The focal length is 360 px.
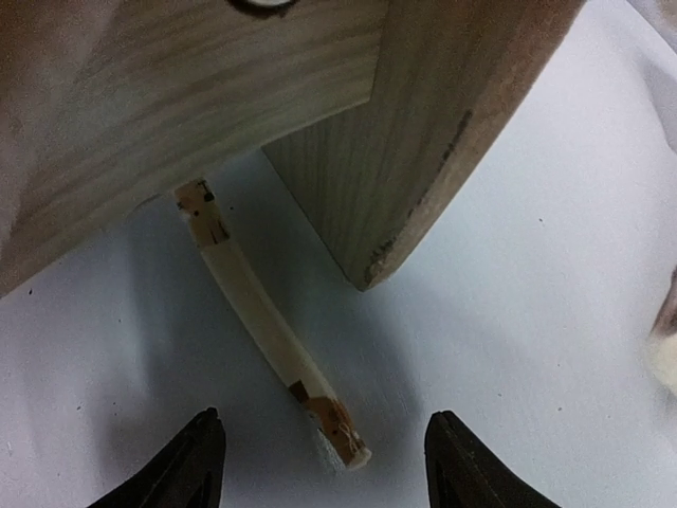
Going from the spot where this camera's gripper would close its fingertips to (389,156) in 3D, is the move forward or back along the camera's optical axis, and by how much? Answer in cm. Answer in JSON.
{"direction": "back", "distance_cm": 3.6}

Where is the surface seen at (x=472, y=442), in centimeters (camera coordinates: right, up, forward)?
(3.4, -4.7, 7.3)

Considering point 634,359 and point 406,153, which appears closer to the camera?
point 406,153

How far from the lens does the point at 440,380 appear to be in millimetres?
108

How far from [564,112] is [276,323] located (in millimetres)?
182

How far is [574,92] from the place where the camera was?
0.168 meters

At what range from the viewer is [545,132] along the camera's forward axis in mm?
151

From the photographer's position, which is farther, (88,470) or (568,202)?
(568,202)

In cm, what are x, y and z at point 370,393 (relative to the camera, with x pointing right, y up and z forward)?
(1.3, -4.5, 10.5)

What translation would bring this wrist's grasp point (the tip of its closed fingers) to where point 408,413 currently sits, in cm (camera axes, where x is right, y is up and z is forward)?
(2.6, 0.1, 1.1)

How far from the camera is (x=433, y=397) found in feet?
0.347

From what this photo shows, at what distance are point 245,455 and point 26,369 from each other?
0.090m

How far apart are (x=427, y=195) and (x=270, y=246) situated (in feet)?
0.246

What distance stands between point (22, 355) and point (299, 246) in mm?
117

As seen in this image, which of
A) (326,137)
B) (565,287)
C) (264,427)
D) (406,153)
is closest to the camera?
(406,153)

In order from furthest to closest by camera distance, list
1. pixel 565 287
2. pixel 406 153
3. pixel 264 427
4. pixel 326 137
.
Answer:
1. pixel 565 287
2. pixel 264 427
3. pixel 326 137
4. pixel 406 153

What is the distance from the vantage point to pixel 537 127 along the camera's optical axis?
0.152 meters

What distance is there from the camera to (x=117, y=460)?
0.296 ft

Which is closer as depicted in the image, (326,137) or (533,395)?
(326,137)

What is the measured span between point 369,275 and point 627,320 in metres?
0.124

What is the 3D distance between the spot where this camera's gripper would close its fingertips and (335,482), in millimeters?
19

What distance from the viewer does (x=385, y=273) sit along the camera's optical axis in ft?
0.331

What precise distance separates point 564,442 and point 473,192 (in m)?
0.105

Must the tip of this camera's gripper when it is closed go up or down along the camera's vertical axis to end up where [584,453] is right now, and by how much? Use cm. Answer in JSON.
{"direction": "down", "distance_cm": 2.6}

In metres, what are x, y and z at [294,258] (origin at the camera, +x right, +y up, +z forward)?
(-0.011, -0.003, 0.120)

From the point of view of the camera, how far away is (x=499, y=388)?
0.351 ft

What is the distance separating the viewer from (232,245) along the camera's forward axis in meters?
0.119
